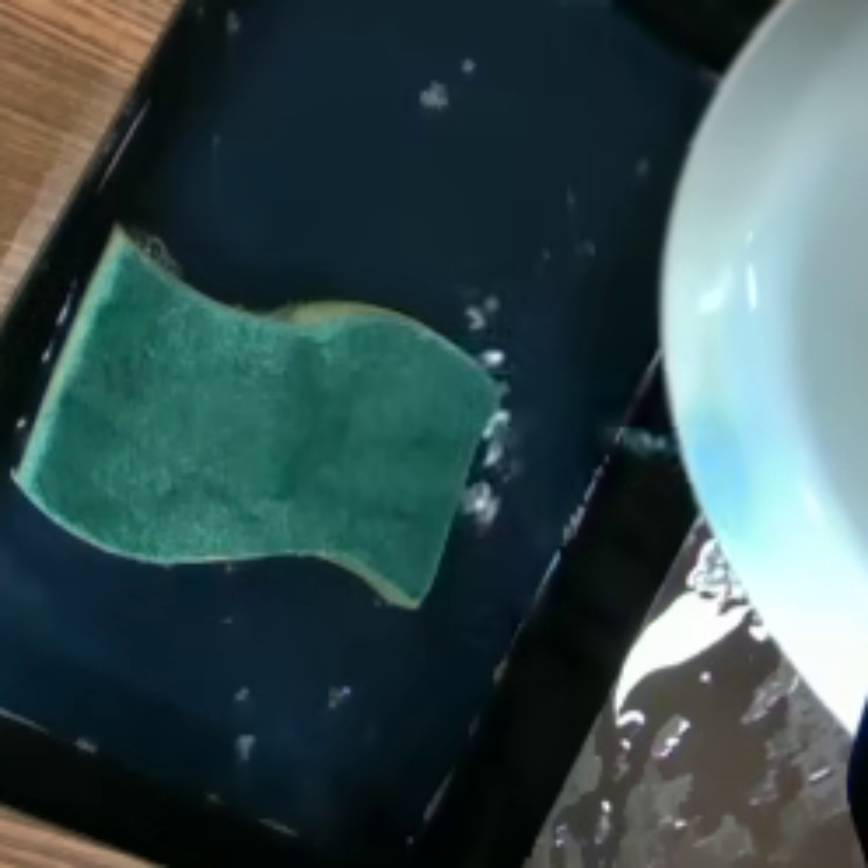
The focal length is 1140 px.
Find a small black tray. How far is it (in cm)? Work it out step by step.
Pixel: (376, 120)
Opposite edges: (74, 193), (681, 534)
Size in the image = √((681 - 74)² + (534 - 193)²) = 696 px
Real size ≈ 19.8 cm
Depth = focal length × real size / size in the image = 1140 × 19.8 / 696 = 32.4 cm
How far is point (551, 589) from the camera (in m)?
0.33
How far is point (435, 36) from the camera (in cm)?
31.3
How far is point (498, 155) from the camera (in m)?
0.32
